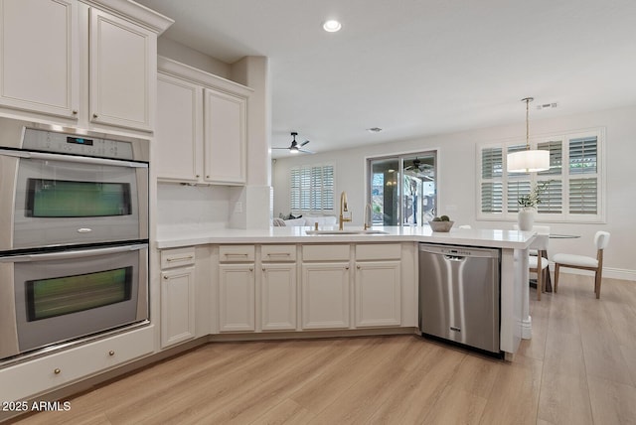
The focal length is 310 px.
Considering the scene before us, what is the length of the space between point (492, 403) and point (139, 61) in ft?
10.2

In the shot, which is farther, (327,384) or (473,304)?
(473,304)

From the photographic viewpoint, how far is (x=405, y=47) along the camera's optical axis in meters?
3.02

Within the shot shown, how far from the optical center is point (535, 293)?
4184 mm

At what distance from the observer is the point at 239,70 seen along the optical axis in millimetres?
3340

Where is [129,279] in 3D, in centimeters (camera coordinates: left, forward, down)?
(125, 209, 45)

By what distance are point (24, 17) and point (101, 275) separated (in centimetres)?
148

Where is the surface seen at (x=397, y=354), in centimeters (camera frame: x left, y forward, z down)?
(-62, 243, 110)

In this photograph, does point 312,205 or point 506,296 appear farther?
point 312,205

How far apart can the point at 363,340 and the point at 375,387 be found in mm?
724

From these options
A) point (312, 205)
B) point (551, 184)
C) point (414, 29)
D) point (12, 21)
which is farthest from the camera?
point (312, 205)

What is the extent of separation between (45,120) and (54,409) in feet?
5.31

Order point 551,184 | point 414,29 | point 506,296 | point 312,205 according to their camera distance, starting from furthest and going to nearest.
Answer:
point 312,205 → point 551,184 → point 414,29 → point 506,296

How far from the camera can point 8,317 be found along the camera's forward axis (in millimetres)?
1612

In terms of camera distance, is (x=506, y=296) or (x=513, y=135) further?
(x=513, y=135)

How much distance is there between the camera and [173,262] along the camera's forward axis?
232 centimetres

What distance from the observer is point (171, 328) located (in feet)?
7.59

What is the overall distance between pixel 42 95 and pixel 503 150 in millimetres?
6396

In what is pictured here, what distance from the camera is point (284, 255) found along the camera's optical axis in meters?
2.61

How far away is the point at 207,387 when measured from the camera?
1975mm

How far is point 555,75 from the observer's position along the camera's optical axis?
11.8 feet

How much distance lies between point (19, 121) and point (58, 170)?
29 cm

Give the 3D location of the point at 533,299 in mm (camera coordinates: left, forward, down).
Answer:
(-2681, 3906, 1084)
